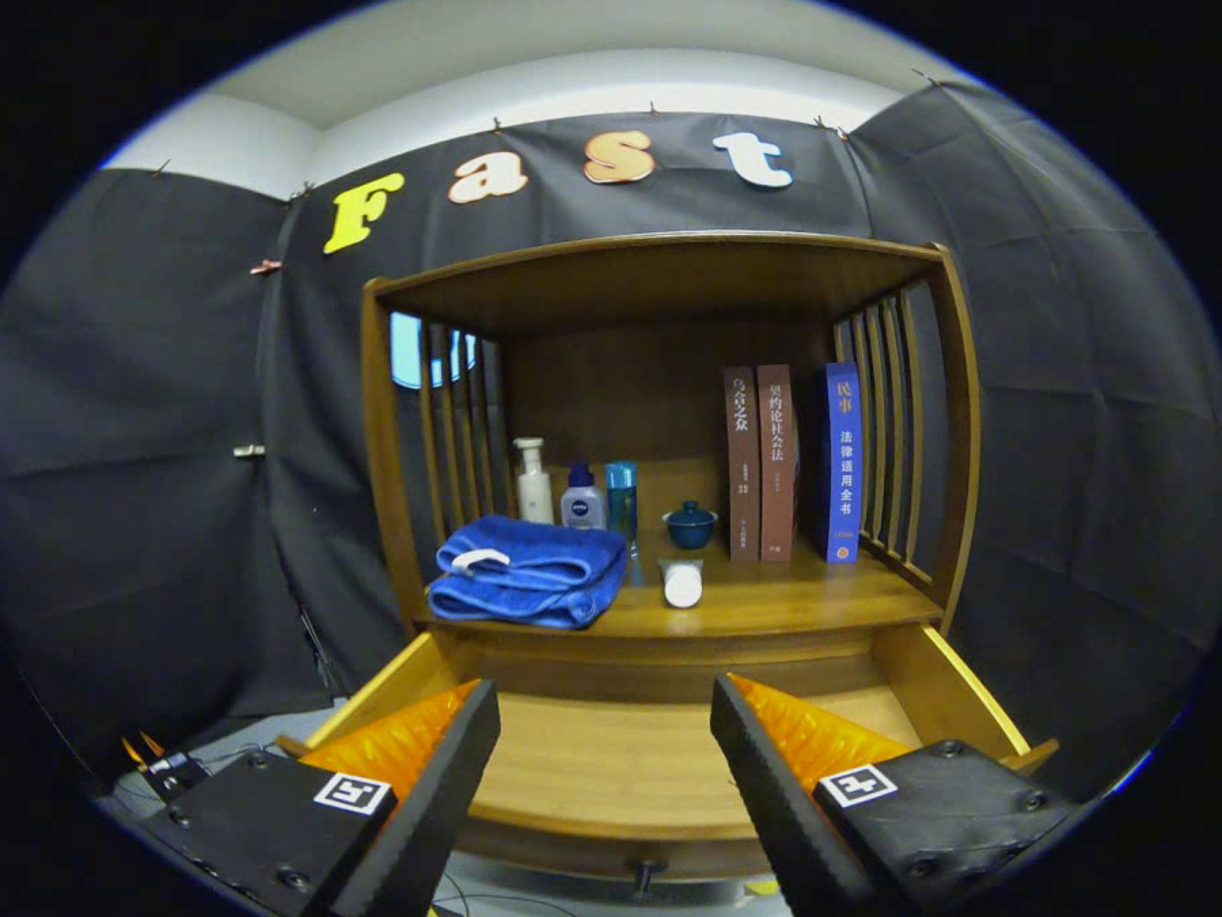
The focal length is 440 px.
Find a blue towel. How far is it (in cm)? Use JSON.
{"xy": [561, 557], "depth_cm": 41.9}
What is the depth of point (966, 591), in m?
0.72
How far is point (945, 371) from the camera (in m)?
0.29
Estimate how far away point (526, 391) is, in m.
0.69
